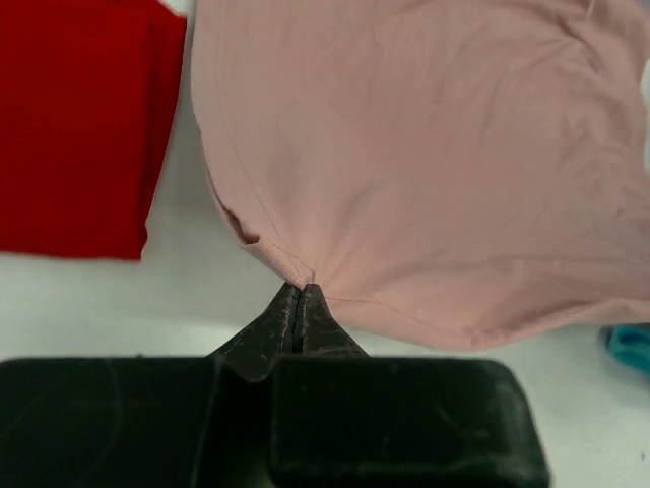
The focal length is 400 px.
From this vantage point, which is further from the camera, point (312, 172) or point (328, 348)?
point (312, 172)

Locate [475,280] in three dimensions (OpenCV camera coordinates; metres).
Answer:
(0.153, 0.031, 0.385)

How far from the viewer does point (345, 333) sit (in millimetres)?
96

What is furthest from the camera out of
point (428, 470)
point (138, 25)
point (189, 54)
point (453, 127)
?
point (453, 127)

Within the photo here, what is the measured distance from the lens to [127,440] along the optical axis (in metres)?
0.030

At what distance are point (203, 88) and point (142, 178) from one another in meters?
0.089

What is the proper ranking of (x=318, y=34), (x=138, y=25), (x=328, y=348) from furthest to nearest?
1. (x=318, y=34)
2. (x=138, y=25)
3. (x=328, y=348)

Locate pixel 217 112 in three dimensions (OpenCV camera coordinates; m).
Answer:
(-0.081, -0.111, 0.324)

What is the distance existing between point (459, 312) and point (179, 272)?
0.831 ft

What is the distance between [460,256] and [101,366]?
15.18 inches

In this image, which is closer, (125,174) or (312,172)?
(125,174)

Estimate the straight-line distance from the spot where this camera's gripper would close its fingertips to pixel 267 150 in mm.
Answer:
208

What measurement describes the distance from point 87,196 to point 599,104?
0.563m

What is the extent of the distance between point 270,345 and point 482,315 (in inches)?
13.43

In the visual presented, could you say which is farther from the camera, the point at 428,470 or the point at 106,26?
the point at 106,26

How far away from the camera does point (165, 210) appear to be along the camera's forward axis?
324 mm

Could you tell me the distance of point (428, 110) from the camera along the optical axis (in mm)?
401

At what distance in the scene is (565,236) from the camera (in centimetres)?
43.7

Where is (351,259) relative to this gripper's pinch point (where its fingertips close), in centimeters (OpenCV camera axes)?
(3.5, -0.7, 18.9)

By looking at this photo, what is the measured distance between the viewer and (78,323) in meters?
0.297

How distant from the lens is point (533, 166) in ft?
1.440

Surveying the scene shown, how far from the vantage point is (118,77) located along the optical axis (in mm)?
298

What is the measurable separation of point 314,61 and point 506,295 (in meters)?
0.292

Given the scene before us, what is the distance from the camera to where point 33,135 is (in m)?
0.277

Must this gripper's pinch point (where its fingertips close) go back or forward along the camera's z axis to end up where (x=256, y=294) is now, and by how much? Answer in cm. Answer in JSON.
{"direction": "forward", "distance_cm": 19.4}

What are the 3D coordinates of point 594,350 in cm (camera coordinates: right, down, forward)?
(33.4, 12.3, 47.4)

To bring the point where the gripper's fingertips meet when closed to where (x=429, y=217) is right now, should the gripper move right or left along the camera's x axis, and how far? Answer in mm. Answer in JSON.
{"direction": "right", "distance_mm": 113}
